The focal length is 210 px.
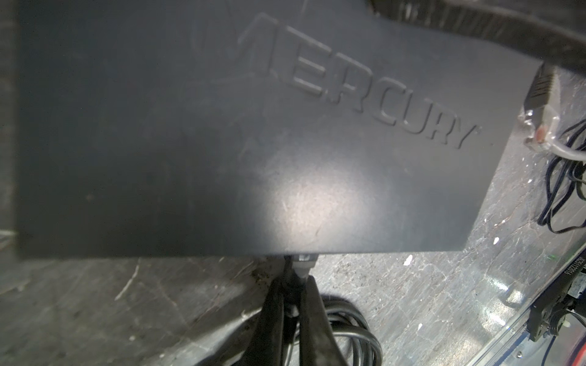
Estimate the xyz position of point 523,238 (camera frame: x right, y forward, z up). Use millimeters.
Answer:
(230, 203, -61)

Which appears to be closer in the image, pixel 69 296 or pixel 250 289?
pixel 69 296

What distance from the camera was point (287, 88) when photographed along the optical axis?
5.6 centimetres

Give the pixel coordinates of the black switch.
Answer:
(221, 142)

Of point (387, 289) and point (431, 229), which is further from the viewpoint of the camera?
point (387, 289)

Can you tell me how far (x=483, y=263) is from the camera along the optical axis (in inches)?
7.09

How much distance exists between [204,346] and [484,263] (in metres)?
0.229

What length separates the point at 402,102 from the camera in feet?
0.226

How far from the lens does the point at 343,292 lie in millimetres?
116

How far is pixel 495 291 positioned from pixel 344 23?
0.288 meters

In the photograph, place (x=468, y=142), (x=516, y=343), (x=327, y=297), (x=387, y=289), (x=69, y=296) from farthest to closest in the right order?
(x=516, y=343), (x=387, y=289), (x=327, y=297), (x=468, y=142), (x=69, y=296)

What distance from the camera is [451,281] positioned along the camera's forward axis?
165mm

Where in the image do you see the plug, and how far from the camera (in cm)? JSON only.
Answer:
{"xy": [302, 264], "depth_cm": 8.2}

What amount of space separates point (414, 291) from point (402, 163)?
11.7 centimetres

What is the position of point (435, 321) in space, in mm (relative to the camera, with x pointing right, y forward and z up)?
(120, 172, -116)

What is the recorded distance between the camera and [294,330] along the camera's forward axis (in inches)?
2.59

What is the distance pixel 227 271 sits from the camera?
0.084 m

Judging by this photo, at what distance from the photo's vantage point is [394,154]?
0.244 feet

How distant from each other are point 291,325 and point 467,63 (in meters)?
0.105
